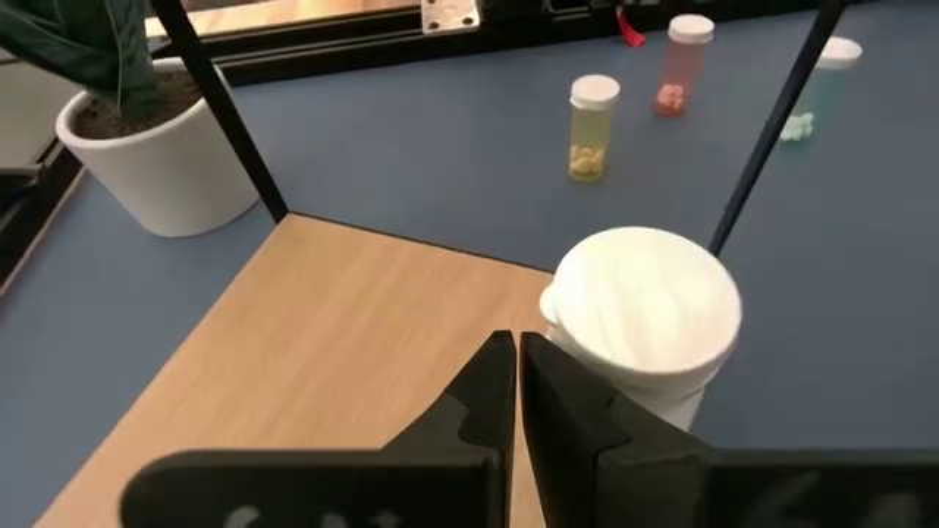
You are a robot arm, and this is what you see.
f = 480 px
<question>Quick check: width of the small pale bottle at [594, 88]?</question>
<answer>2.3 centimeters</answer>
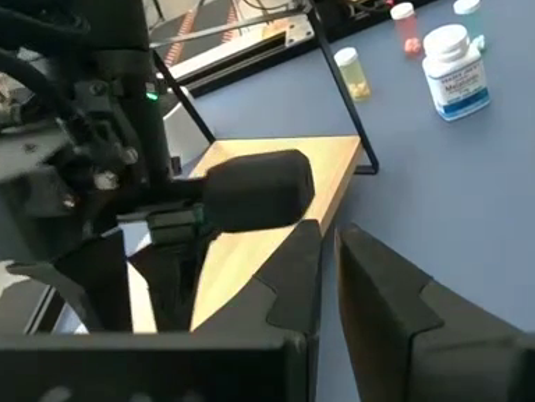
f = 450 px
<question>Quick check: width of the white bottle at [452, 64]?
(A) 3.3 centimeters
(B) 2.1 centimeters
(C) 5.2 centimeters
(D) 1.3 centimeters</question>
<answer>(C) 5.2 centimeters</answer>
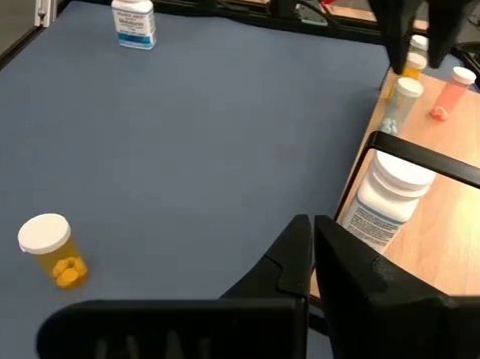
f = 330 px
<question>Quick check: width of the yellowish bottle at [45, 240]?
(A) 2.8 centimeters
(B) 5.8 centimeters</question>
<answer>(A) 2.8 centimeters</answer>
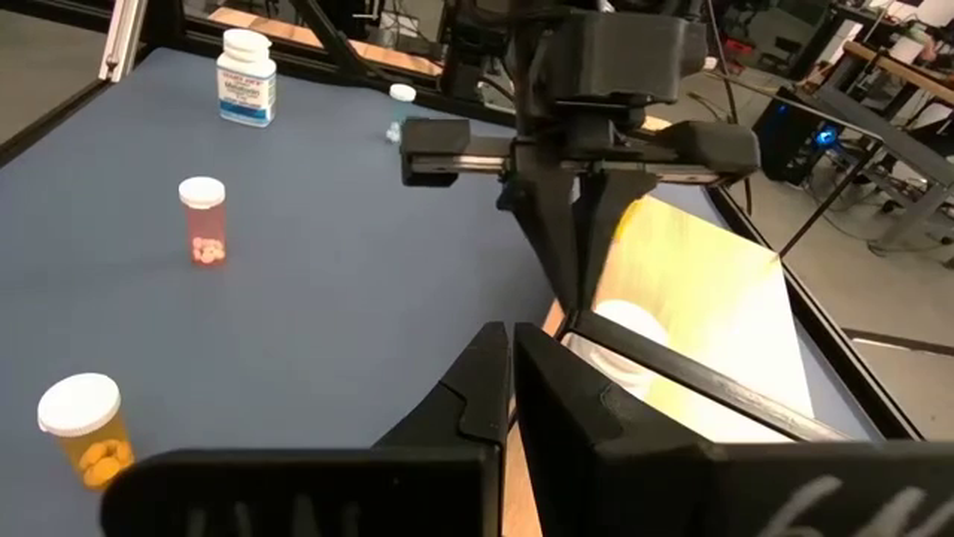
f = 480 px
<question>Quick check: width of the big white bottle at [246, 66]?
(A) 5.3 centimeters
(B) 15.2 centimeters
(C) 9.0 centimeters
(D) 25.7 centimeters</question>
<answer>(A) 5.3 centimeters</answer>
